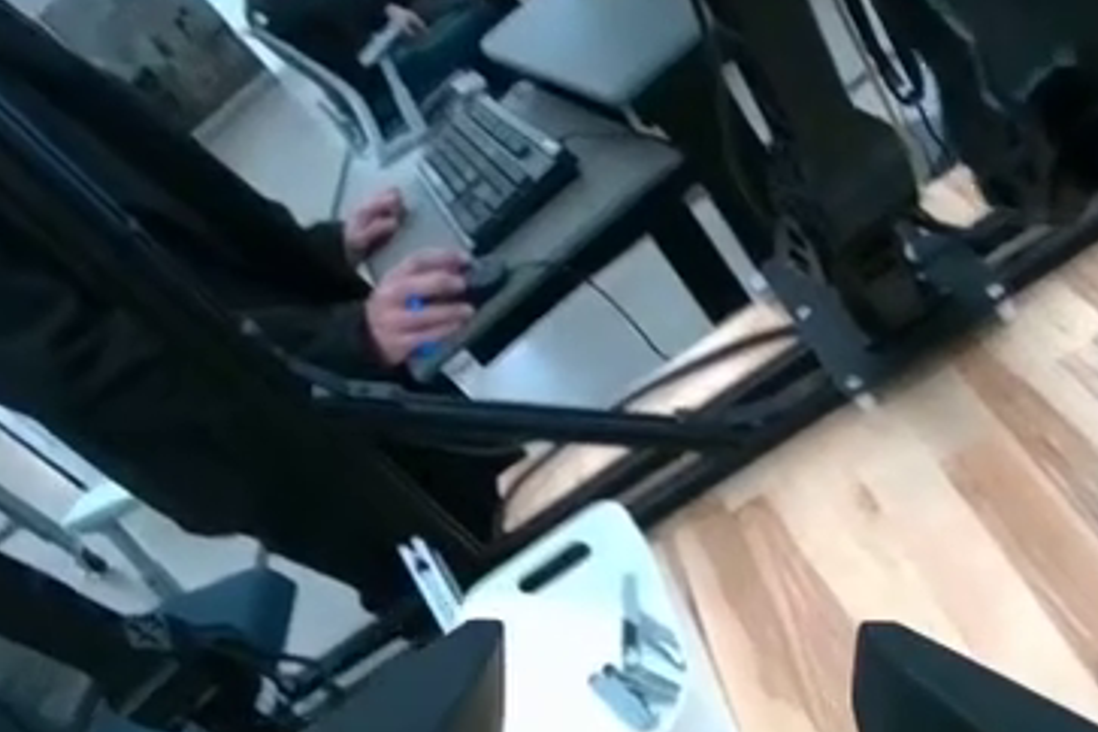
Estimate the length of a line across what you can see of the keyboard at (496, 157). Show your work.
True span ~ 14.8 cm
Endpoints: (440, 206), (532, 127)
Span in the image = sqrt((532 - 440)**2 + (206 - 127)**2) = 121 px
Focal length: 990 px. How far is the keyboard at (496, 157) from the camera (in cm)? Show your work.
Distance = focal length * true span / span in the image = 990 * 14.8 / 121 = 121.1 cm
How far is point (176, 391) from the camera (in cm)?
98.1
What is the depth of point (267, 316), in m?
0.987
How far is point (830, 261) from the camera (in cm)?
62.2
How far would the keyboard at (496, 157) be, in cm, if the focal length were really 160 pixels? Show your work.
Distance = focal length * true span / span in the image = 160 * 14.8 / 121 = 19.6 cm
